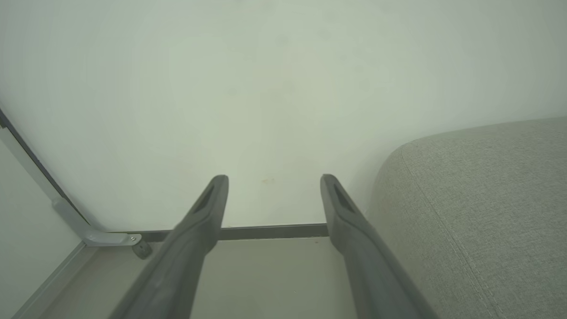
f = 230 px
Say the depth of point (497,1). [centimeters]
34.7 centimeters
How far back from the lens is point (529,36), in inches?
14.2 inches
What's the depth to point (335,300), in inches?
19.6 inches
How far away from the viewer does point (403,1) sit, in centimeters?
37.0 centimeters
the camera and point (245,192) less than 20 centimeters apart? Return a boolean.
false
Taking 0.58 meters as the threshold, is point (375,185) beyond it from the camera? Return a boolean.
false
